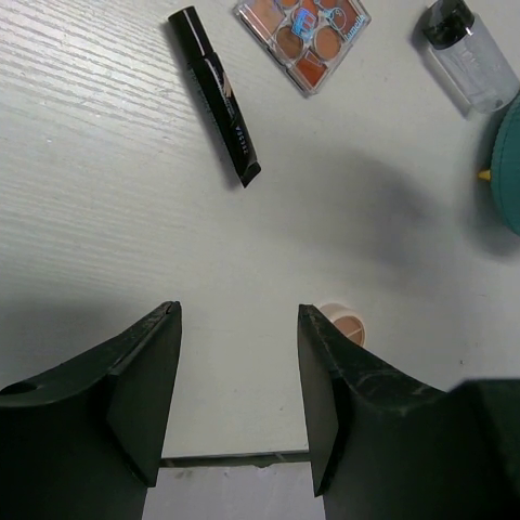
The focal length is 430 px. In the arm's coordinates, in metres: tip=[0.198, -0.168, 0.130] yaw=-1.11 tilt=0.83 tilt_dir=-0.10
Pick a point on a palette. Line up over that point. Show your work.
Palette: at (308, 35)
Where the gripper would land: (142, 256)
Error right in the picture ≈ 0.106 m
Error up in the picture ≈ 0.133 m
Picture right, in the arm's axes = (cos(yaw), sin(yaw)) = (cos(-1.11), sin(-1.11)) = (0.445, -0.896)
Picture up, in the arm's axes = (-sin(yaw), cos(yaw)) = (0.896, 0.445)
Move = error right * picture right + error up * picture up = 0.106 * (0.445, -0.896) + 0.133 * (0.896, 0.445) = (0.166, -0.036) m
Target = tip + move = (0.198, -0.168) + (0.166, -0.036) = (0.364, -0.204) m
Distance to move = sqrt(0.166^2 + (-0.036)^2) = 0.170 m
Lined up already (within 0.02 m)? 0.170 >= 0.02, so no
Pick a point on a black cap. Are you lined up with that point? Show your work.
Black cap: at (187, 26)
Where the gripper would land: (142, 256)
Error right in the picture ≈ 0.024 m
Error up in the picture ≈ 0.123 m
Picture right, in the arm's axes = (cos(yaw), sin(yaw)) = (cos(-1.11), sin(-1.11)) = (0.445, -0.896)
Picture up, in the arm's axes = (-sin(yaw), cos(yaw)) = (0.896, 0.445)
Move = error right * picture right + error up * picture up = 0.024 * (0.445, -0.896) + 0.123 * (0.896, 0.445) = (0.121, 0.033) m
Target = tip + move = (0.198, -0.168) + (0.121, 0.033) = (0.319, -0.135) m
Distance to move = sqrt(0.121^2 + 0.033^2) = 0.125 m
Lined up (within 0.02 m)? 0.125 >= 0.02, so no
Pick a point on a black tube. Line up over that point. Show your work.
Black tube: at (204, 64)
Where the gripper would land: (142, 256)
Error right in the picture ≈ 0.032 m
Error up in the picture ≈ 0.106 m
Picture right, in the arm's axes = (cos(yaw), sin(yaw)) = (cos(-1.11), sin(-1.11)) = (0.445, -0.896)
Picture up, in the arm's axes = (-sin(yaw), cos(yaw)) = (0.896, 0.445)
Move = error right * picture right + error up * picture up = 0.032 * (0.445, -0.896) + 0.106 * (0.896, 0.445) = (0.109, 0.018) m
Target = tip + move = (0.198, -0.168) + (0.109, 0.018) = (0.307, -0.150) m
Distance to move = sqrt(0.109^2 + 0.018^2) = 0.110 m
Lined up already (within 0.02 m)? 0.110 >= 0.02, so no
